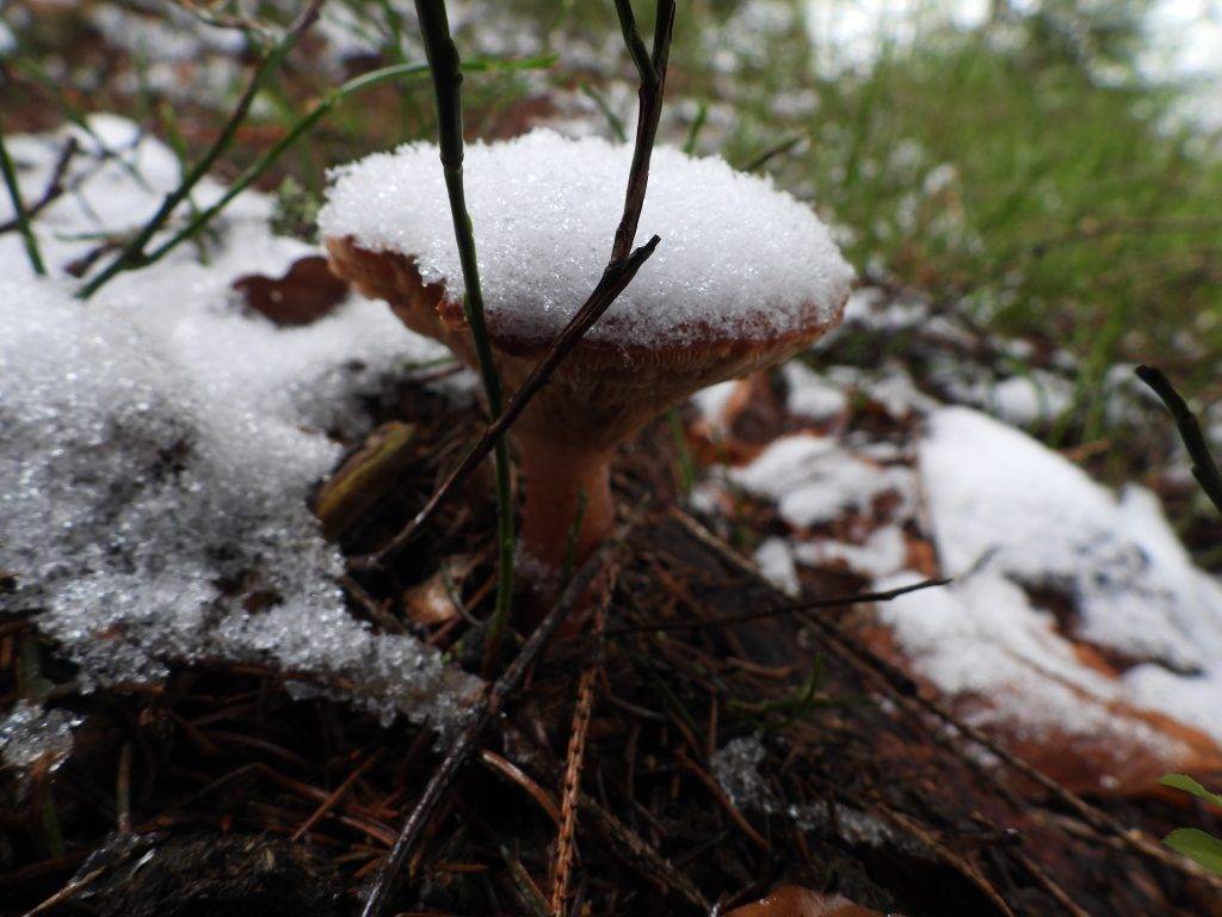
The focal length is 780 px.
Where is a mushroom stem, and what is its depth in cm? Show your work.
Location: (565, 502)
Edge pixels: (556, 577), (566, 444)
Apparent size = sqrt((566 - 556)^2 + (577 - 444)^2) = 133 px
True size ≈ 2.0 cm
Depth = focal length * true size / apparent size = 780 * 2.0 / 133 = 11.7 cm
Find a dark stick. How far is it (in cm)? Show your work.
Location: (782, 609)
Edge pixels: (606, 635), (949, 582)
Apparent size = sqrt((949 - 606)^2 + (635 - 582)^2) = 347 px
True size ≈ 4.5 cm
Depth = focal length * true size / apparent size = 780 * 4.5 / 347 = 10.1 cm
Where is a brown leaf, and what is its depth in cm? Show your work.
Location: (295, 293)
Edge pixels: (242, 296), (347, 288)
Apparent size = sqrt((347 - 242)^2 + (296 - 288)^2) = 105 px
True size ≈ 1.9 cm
Depth = focal length * true size / apparent size = 780 * 1.9 / 105 = 14.1 cm
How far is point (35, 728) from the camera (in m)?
0.080
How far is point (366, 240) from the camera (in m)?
0.085
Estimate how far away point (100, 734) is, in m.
0.086
